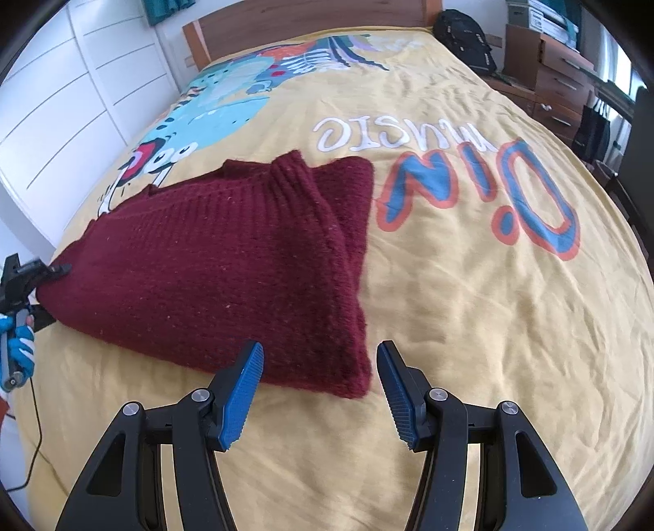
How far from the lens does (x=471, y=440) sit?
0.199 feet

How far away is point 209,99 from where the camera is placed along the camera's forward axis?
67.2cm

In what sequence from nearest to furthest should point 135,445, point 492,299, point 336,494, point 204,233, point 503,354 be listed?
point 135,445
point 336,494
point 503,354
point 492,299
point 204,233

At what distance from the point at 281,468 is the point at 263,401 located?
5.1 centimetres

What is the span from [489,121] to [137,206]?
625 millimetres

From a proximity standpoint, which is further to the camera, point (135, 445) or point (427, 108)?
point (427, 108)

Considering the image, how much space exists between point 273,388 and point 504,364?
0.541ft

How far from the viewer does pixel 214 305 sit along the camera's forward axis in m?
0.180

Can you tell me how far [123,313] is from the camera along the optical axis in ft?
0.619

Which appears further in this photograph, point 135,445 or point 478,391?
point 478,391

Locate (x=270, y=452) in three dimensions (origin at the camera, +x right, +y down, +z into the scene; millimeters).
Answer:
(-35, 116, 138)

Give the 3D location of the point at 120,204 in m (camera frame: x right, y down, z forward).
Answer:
(-0.365, -0.135, 0.335)

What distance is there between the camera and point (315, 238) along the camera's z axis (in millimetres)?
184

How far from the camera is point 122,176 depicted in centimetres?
44.9

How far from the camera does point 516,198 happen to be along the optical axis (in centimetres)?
20.8

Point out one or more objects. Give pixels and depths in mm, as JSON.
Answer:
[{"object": "yellow bedspread", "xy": [491, 326], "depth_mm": 152}, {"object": "dark red knitted sweater", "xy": [229, 262], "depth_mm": 199}]

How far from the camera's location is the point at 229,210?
236 millimetres

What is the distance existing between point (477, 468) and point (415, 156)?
311mm
